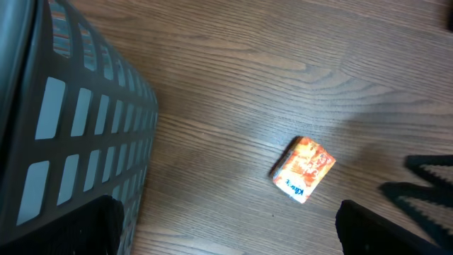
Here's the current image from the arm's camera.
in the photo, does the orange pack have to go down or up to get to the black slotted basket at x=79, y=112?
up
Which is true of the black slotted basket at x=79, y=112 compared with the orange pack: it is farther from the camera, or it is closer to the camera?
closer
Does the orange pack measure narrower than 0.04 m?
no
